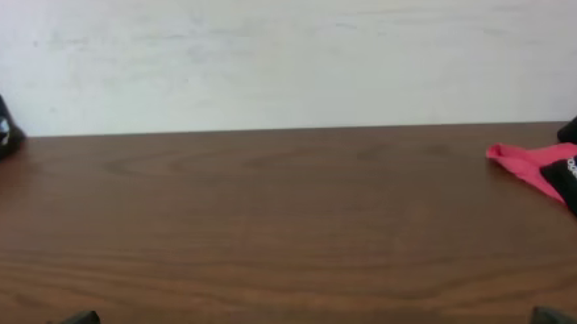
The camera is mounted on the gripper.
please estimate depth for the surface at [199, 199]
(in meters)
Roughly 0.472 m.
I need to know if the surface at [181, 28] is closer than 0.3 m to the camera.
No.
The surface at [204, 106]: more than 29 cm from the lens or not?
Yes.
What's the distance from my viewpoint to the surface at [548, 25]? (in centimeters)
Roughly 50.6 cm.
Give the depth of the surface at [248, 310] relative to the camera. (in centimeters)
Roughly 32.4 cm.
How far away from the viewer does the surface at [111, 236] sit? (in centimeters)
Roughly 42.8 cm.
